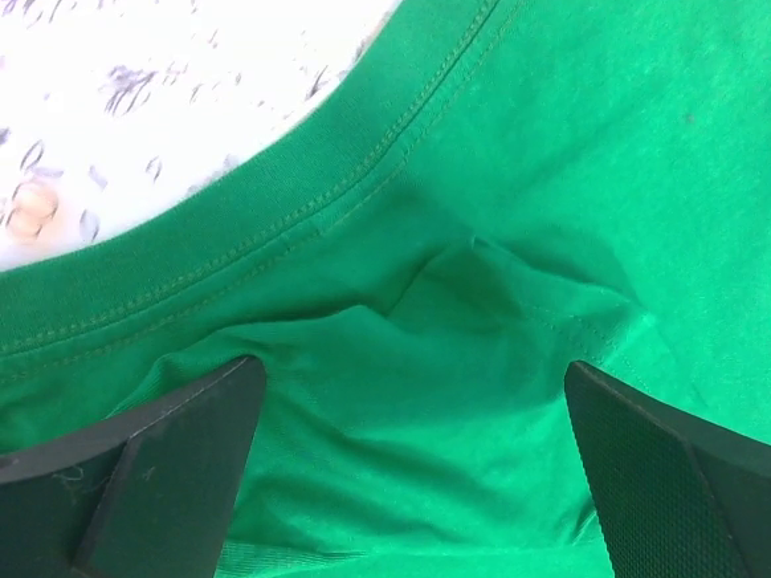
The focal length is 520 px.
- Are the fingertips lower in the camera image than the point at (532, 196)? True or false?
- True.
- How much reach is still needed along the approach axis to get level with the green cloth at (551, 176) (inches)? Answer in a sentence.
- Depth-wise, along the approach, the green cloth lies in front of the fingers by 2.1 inches.
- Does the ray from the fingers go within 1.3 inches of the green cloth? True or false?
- false
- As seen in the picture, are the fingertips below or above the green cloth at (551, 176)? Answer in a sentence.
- The fingertips appear below the green cloth at (551, 176) in the picture.
